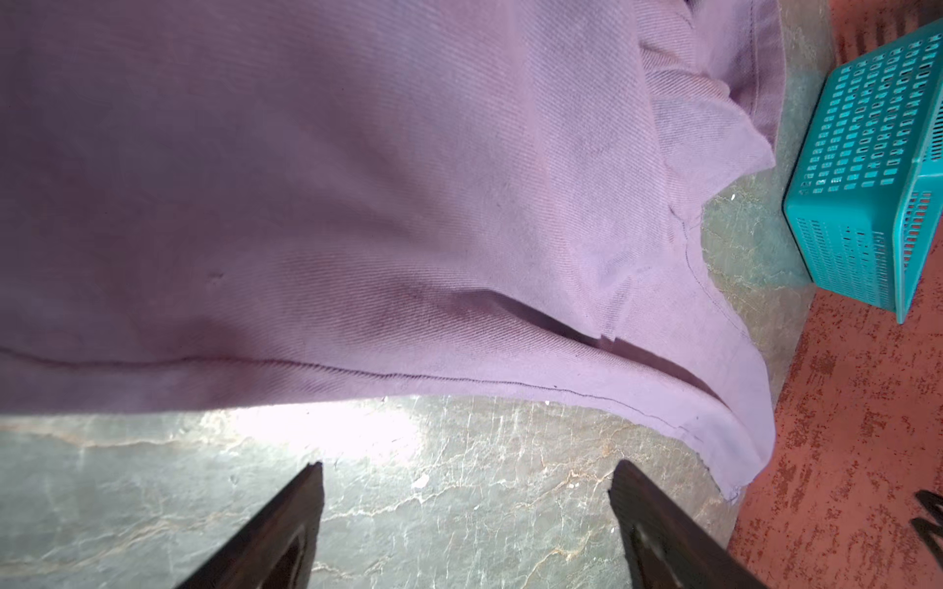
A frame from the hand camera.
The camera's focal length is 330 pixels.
Prompt: how far from the cloth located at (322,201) are the gripper tips right now
Answer in millimeters. Answer in a sentence.
Response: The Euclidean distance from the gripper fingertips to the cloth is 105 millimeters.

